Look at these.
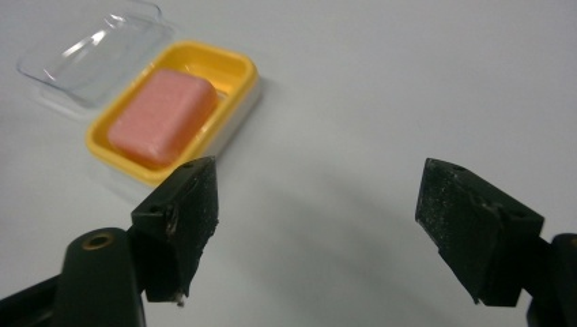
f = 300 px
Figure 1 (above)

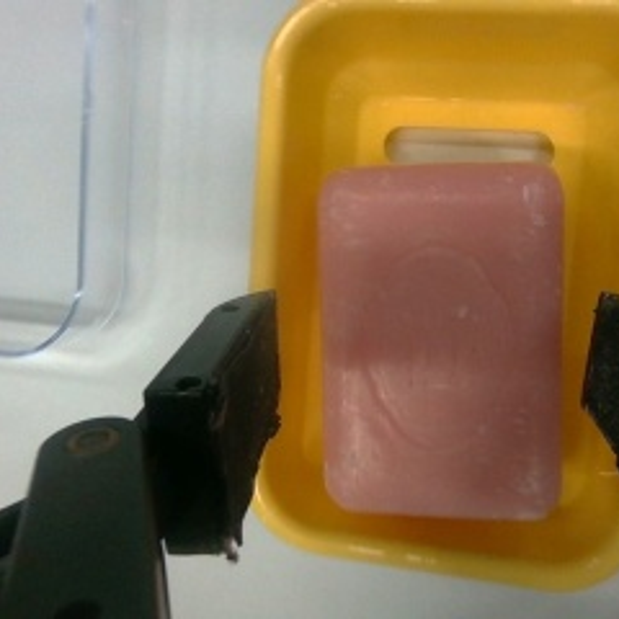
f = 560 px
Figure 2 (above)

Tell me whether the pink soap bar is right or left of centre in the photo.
Right.
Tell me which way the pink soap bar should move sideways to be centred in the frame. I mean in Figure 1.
Right.
